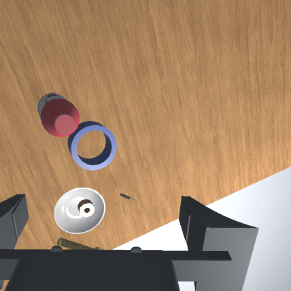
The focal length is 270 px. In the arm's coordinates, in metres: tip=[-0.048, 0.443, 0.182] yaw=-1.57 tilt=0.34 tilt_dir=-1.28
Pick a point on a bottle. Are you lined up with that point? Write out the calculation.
Bottle: at (58, 115)
Spot straight below the gripper: (55, 123)
Error right in the picture ≈ 0.005 m
Error up in the picture ≈ 0.010 m
Picture right, in the arm's axes = (cos(yaw), sin(yaw)) = (cos(-1.57), sin(-1.57)) = (0.001, -1.000)
Picture up, in the arm's axes = (-sin(yaw), cos(yaw)) = (1.000, 0.001)
Move = error right * picture right + error up * picture up = 0.005 * (0.001, -1.000) + 0.010 * (1.000, 0.001) = (0.010, -0.005) m
Target = tip + move = (-0.048, 0.443) + (0.010, -0.005) = (-0.038, 0.438) m
Length of the move = sqrt(0.010^2 + (-0.005)^2) = 0.011 m
Lined up (within 0.02 m)? 0.011 < 0.02, so yes
